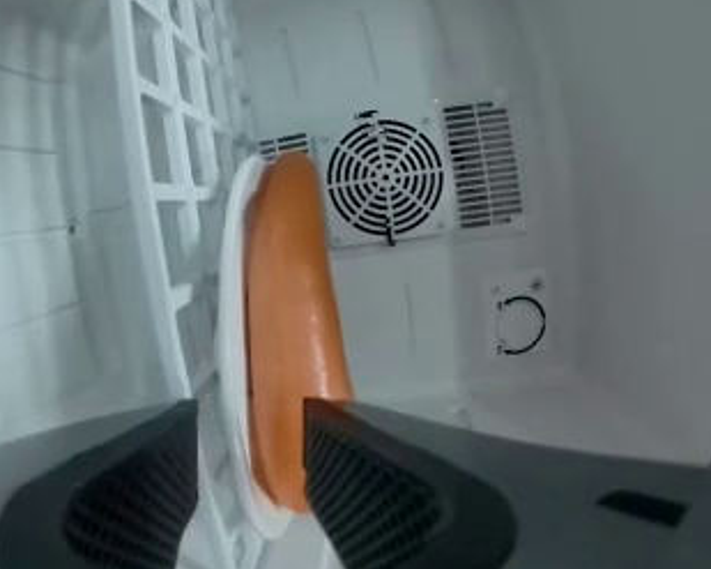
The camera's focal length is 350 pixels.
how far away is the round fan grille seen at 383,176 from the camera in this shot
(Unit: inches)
9.6 in
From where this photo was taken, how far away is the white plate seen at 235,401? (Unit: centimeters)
12.8 cm
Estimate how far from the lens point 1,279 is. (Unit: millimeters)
150 mm
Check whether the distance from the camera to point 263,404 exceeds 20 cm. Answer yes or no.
No
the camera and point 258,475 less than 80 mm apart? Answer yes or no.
No
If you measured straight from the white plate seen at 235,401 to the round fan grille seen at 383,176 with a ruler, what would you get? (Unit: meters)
0.181 m
